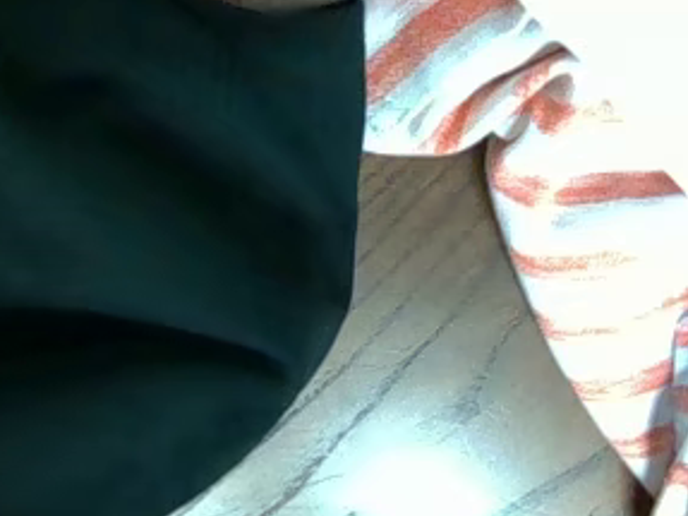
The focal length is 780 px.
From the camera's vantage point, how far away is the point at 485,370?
0.22 m

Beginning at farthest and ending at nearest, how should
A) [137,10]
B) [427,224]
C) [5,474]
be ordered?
1. [427,224]
2. [5,474]
3. [137,10]

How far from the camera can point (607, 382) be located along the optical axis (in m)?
0.22

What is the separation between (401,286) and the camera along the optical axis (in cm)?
20.9

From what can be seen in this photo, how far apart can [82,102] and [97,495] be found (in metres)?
0.09

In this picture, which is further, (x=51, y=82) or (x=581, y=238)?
(x=581, y=238)

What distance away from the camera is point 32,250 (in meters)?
0.18

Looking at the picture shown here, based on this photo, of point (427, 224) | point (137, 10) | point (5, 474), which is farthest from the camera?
point (427, 224)

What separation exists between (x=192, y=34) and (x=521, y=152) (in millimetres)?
77

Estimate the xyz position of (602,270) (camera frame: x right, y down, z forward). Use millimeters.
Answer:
(69, 3, 202)

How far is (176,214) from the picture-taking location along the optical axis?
17.5cm

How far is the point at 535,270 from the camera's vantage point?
0.661 feet

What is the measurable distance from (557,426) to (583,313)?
40 mm

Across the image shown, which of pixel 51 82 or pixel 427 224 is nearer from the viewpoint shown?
pixel 51 82

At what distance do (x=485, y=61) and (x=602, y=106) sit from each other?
0.03 metres

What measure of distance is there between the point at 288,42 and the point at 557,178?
7.2 cm

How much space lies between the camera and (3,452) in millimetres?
180

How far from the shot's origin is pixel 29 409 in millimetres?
180

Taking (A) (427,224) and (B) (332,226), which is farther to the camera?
(A) (427,224)

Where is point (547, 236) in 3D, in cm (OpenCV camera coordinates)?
(5.2, -0.5, 19.6)

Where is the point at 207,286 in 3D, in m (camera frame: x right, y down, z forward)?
(-0.031, 0.007, 0.180)

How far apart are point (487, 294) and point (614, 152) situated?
0.05 metres

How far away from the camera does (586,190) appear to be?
0.642ft
